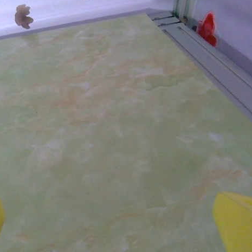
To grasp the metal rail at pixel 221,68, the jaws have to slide right.
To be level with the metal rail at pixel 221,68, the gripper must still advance 23.7 cm.
